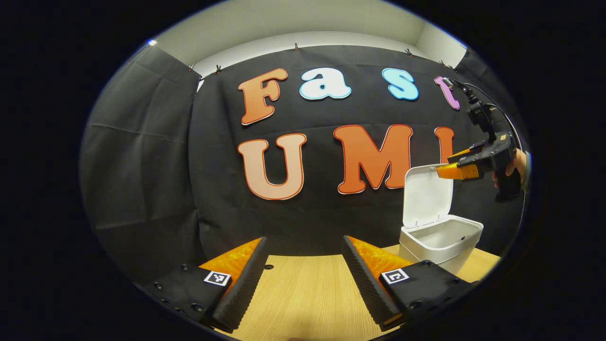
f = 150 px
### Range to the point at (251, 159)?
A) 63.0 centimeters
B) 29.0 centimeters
A

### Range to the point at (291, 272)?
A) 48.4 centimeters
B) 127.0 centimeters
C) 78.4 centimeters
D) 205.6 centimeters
A

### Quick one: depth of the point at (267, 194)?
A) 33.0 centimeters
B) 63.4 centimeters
B

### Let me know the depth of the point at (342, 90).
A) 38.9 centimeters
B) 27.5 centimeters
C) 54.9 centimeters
C

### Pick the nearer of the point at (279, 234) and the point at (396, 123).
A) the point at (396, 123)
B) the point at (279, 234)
A

